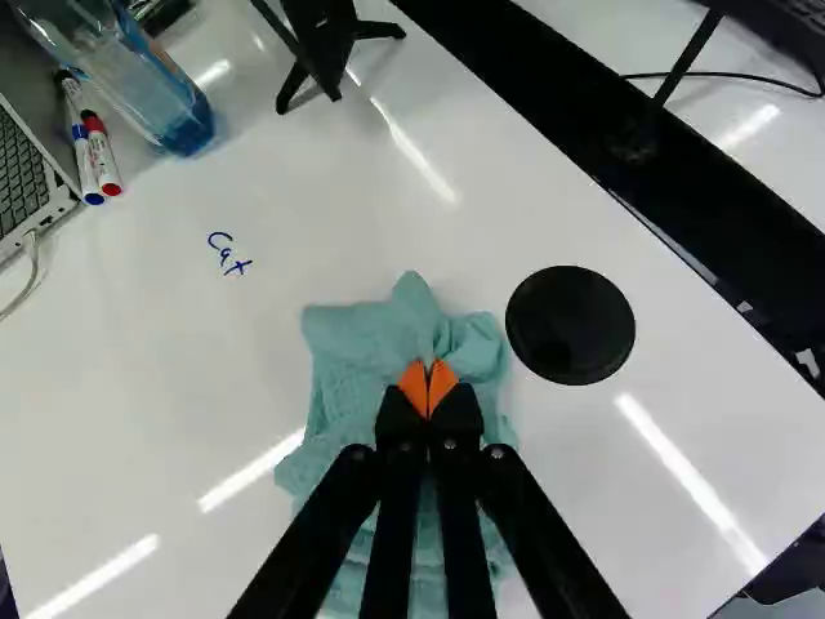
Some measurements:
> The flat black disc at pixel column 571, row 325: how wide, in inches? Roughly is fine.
About 4 in across.
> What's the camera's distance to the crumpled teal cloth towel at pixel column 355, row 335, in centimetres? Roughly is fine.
I'd say 20 cm.
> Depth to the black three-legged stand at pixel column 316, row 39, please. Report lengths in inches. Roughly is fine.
9 in.
